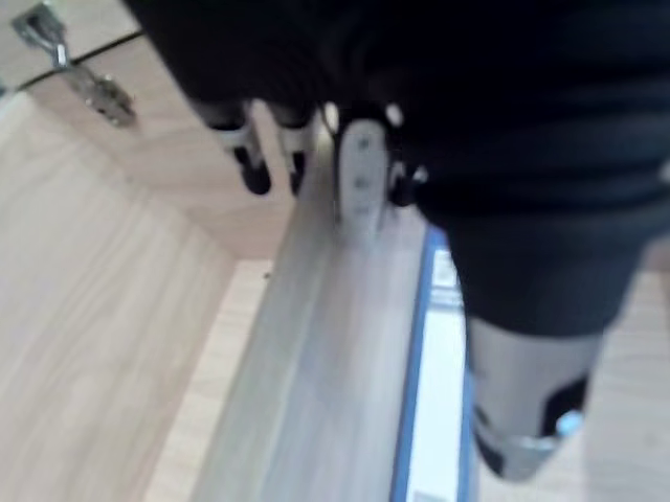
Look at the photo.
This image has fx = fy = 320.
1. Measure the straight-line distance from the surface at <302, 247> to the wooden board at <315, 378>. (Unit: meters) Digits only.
0.046
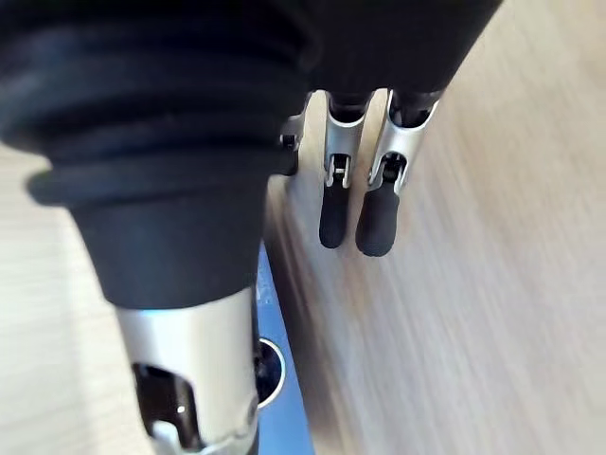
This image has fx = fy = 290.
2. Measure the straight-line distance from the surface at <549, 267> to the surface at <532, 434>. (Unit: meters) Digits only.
0.067
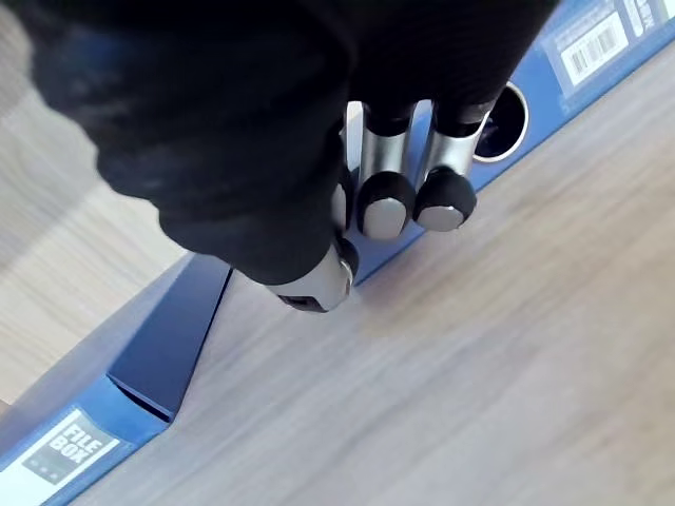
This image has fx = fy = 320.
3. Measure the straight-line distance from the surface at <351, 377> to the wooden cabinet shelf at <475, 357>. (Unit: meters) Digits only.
0.043
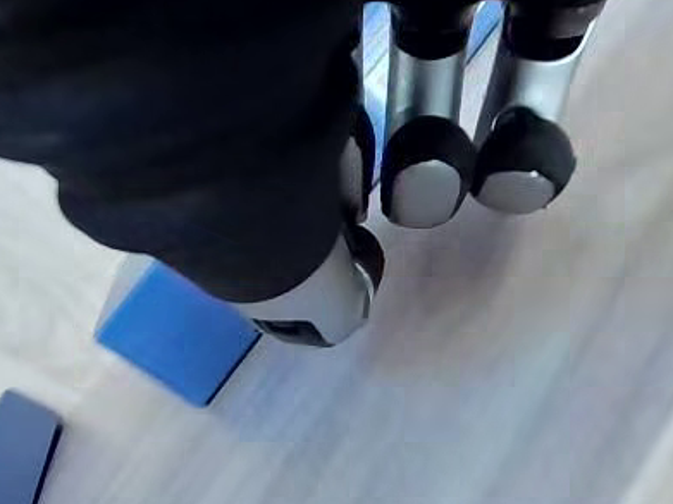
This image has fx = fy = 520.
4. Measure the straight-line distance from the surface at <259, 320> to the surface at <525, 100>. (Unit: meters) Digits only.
0.076
